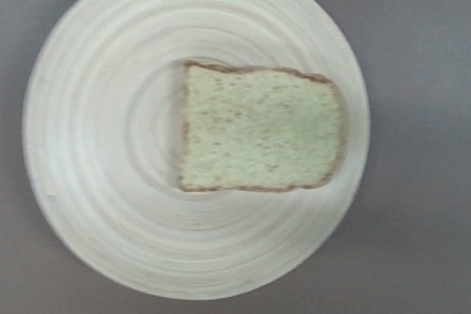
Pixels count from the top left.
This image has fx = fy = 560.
For my lab report, what is the width of the toast at pixel (x=264, y=128)? A rough figure will do.
14 cm

Give me the range from the camera to the plate at pixel (x=99, y=131). A rough figure will do.
50 cm

